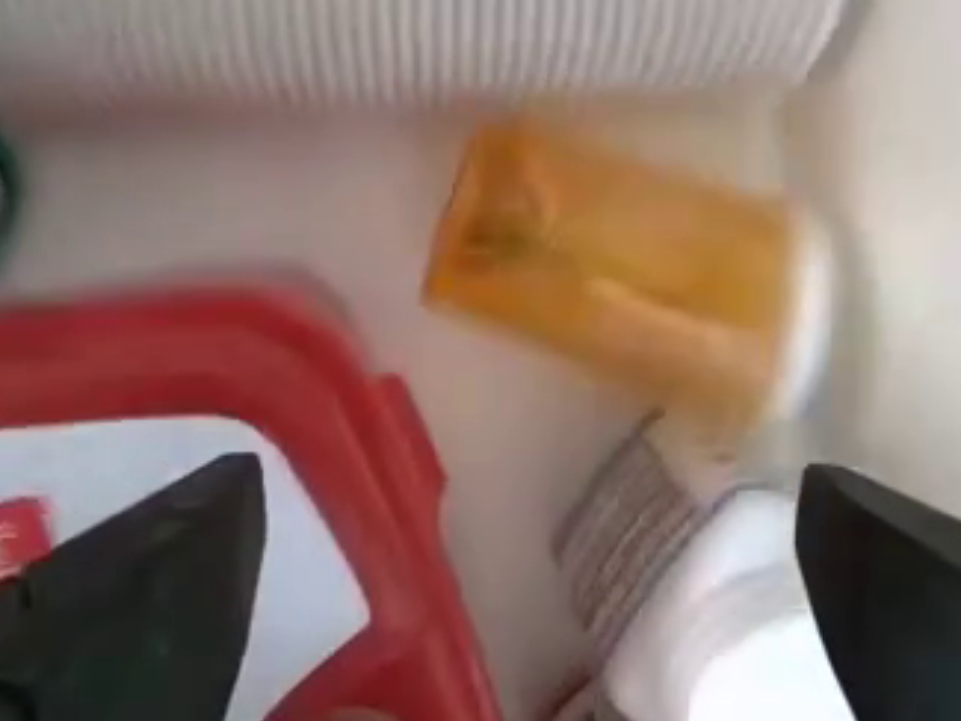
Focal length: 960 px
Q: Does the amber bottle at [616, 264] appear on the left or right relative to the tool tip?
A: right
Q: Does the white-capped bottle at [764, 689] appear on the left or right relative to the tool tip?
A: right
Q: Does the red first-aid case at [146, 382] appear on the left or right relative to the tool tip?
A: left
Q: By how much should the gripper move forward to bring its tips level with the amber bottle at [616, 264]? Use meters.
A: ~0.073 m
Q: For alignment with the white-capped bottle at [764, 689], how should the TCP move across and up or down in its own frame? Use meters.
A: right 0.035 m, down 0.040 m
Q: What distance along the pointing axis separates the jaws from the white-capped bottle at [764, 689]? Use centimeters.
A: ~1.8 cm
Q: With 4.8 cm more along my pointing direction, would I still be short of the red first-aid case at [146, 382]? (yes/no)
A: no
